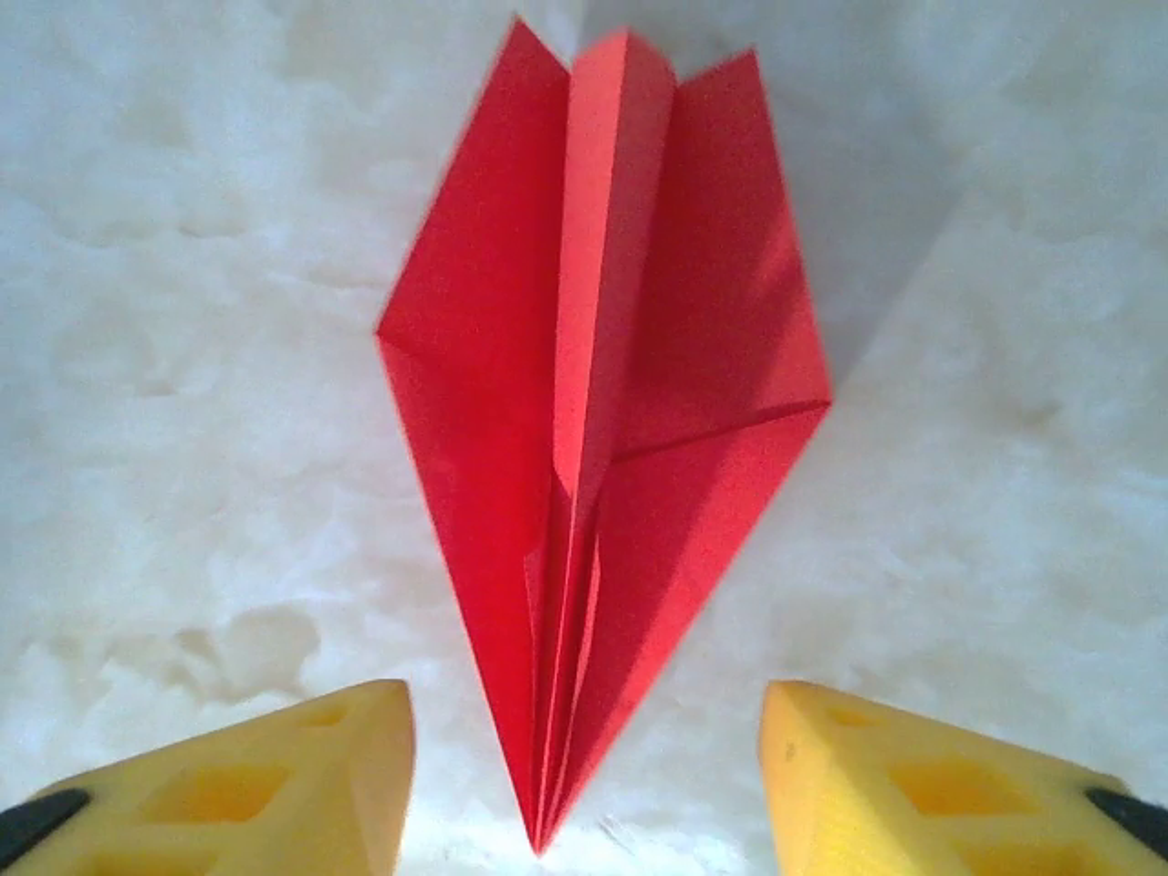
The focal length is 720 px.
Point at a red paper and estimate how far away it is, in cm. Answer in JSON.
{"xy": [603, 351], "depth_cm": 16.7}
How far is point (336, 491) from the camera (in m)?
0.193
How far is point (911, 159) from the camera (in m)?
0.188
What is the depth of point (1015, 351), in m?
0.188
